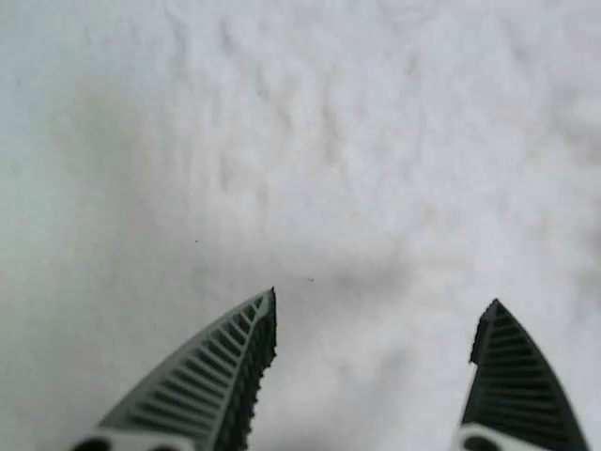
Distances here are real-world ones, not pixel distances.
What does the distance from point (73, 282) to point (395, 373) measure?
138mm

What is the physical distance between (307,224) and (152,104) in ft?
0.274

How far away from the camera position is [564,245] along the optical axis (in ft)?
0.467

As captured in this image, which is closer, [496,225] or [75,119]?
[496,225]

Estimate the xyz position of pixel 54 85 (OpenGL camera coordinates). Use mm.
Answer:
(-110, 63, -189)

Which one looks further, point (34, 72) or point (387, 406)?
point (34, 72)

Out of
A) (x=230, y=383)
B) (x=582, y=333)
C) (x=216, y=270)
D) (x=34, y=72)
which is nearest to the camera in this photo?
(x=230, y=383)

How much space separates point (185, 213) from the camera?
0.566 feet

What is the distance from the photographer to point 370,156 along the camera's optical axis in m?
0.158

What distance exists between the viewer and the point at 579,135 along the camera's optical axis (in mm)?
143

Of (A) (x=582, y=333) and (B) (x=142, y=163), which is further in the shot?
(B) (x=142, y=163)

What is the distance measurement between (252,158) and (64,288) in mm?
100

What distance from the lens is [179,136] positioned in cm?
17.5

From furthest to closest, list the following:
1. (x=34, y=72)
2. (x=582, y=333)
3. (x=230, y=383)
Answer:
(x=34, y=72) > (x=582, y=333) > (x=230, y=383)

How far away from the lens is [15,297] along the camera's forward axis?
0.618ft

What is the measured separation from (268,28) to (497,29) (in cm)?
8.5

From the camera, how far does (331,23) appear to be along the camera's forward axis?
16.3 centimetres

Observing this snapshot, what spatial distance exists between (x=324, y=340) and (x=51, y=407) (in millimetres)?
123

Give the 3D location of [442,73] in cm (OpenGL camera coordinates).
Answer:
(5.1, 5.5, -15.4)

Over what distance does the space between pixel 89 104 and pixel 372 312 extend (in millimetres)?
148

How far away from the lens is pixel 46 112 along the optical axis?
0.622ft

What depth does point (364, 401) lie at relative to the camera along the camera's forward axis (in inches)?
6.06

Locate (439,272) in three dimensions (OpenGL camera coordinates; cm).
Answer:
(4.9, -1.6, -15.1)
